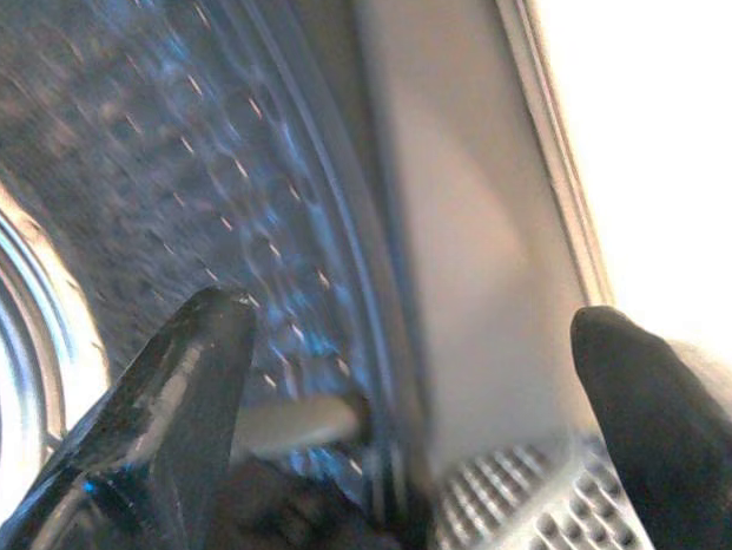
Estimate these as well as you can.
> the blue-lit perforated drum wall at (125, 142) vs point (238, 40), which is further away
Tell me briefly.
The blue-lit perforated drum wall at (125, 142), by depth.
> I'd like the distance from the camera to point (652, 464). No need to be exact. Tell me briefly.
About 7 cm.
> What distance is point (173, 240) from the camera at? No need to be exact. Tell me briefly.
Roughly 40 cm from the viewpoint.
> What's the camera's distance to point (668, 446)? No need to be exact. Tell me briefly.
It's 7 cm away.
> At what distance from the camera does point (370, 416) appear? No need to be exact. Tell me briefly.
Around 30 cm.
